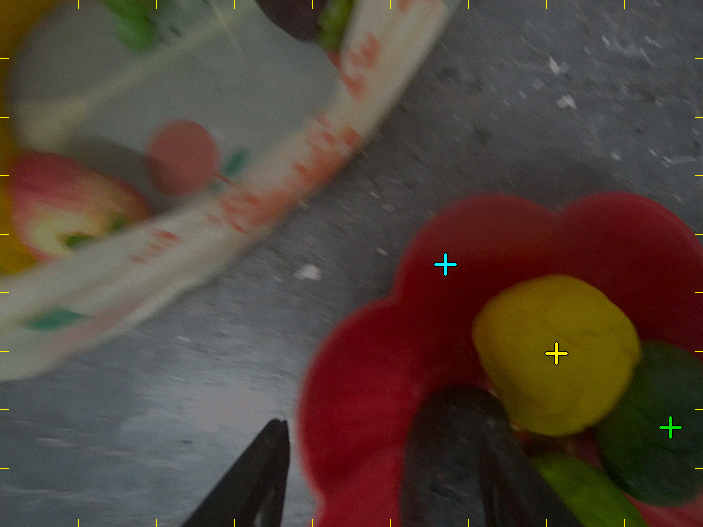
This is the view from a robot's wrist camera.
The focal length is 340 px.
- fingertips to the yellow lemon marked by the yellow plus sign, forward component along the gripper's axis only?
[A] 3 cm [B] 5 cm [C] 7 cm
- B
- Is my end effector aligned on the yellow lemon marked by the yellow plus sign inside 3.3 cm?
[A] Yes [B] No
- B
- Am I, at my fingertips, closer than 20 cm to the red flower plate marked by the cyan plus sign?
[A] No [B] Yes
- B
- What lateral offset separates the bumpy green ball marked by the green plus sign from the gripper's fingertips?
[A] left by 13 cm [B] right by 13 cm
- B
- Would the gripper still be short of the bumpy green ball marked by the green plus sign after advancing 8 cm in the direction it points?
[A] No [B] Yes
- A
